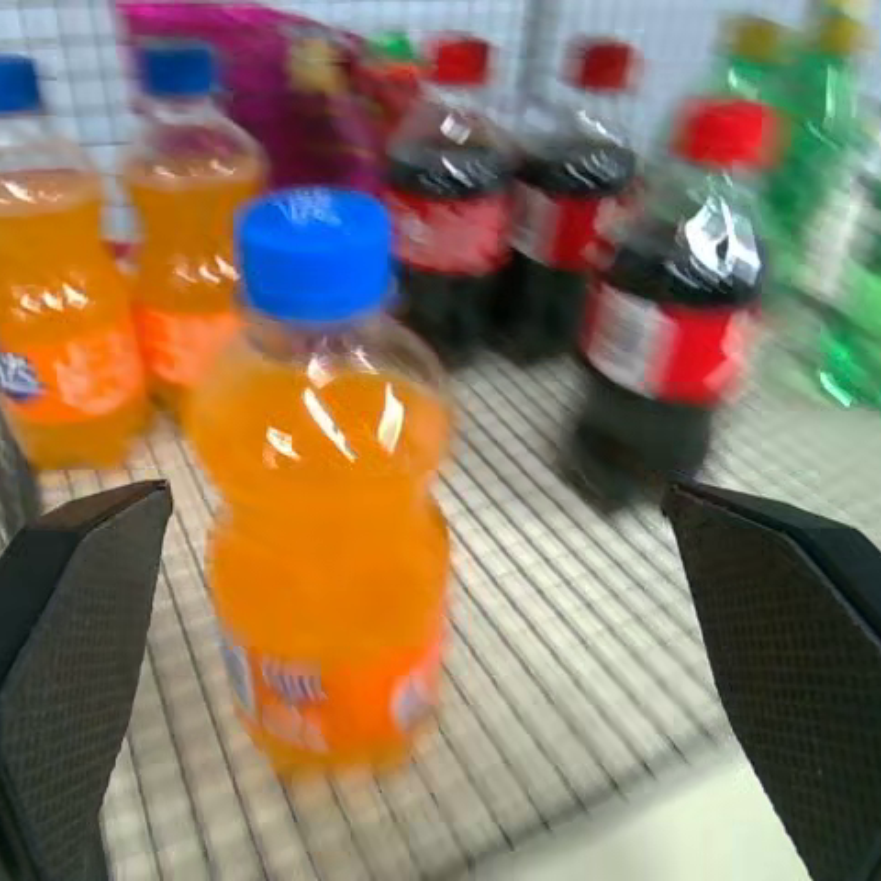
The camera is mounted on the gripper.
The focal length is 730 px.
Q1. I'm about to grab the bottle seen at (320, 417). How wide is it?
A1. 1.8 in.

